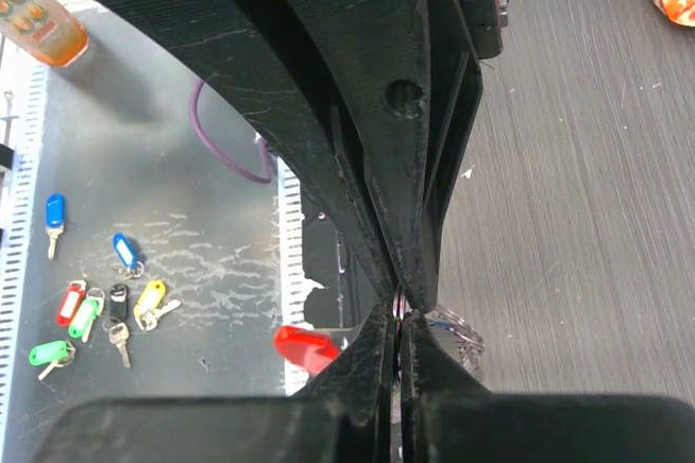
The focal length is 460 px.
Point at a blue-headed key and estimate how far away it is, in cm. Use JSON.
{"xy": [55, 204], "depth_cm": 58.2}
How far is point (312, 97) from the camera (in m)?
0.095
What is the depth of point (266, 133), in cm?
10.4
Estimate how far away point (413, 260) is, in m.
0.132
